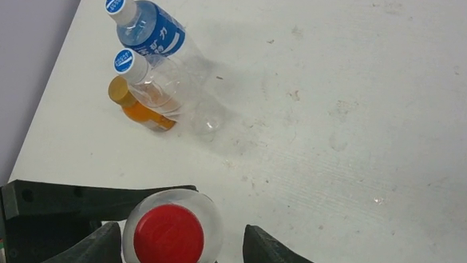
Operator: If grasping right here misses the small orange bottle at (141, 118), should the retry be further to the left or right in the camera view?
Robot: Left
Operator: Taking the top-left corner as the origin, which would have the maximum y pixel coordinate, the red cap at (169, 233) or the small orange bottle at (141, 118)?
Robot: The red cap
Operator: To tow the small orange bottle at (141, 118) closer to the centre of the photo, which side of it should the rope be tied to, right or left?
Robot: Right
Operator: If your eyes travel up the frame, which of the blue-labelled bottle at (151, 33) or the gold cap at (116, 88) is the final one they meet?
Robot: The blue-labelled bottle
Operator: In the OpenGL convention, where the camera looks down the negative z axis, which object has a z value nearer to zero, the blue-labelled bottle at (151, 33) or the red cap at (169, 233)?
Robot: The red cap
